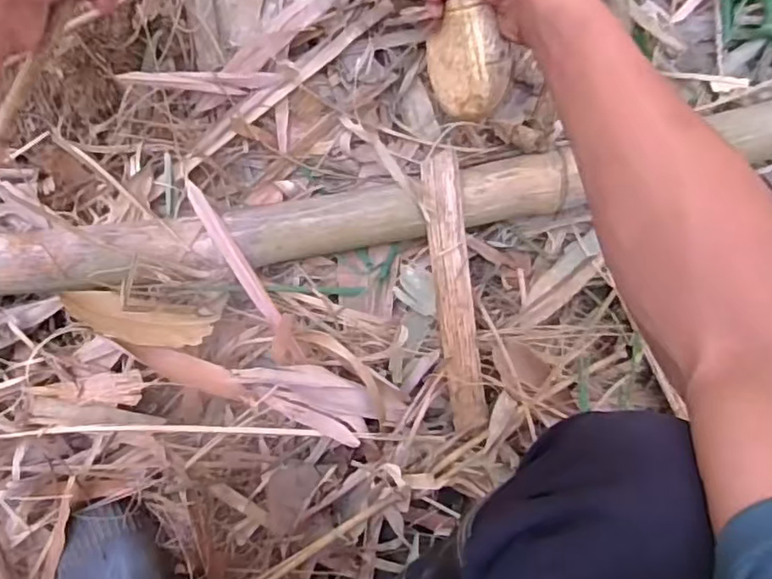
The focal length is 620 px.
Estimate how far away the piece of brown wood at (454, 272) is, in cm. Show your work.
Opposite edges: (437, 152), (469, 429)
Real span ≈ 27.1 cm
Span in the image = √((469 - 437)² + (429 - 152)²) = 279 px
Distance from the camera = focal length × real span / span in the image = 620 × 27.1 / 279 = 60.2 cm
